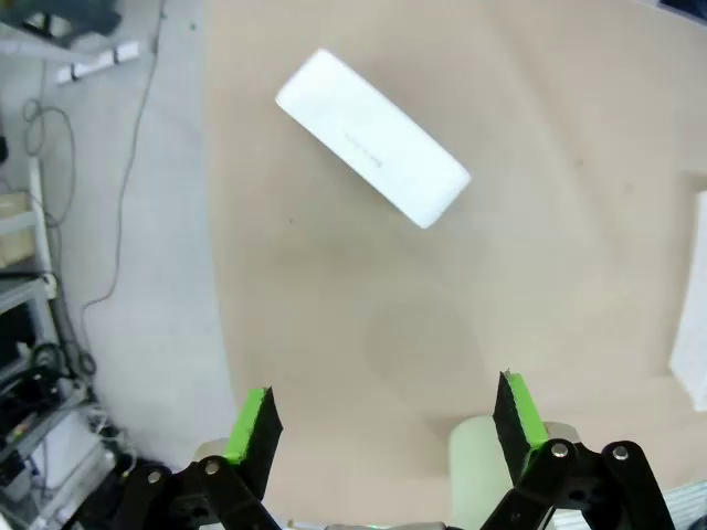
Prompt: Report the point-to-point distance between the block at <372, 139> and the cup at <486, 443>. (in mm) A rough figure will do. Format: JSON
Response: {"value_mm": 275}

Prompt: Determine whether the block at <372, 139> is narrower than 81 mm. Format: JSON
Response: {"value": true}

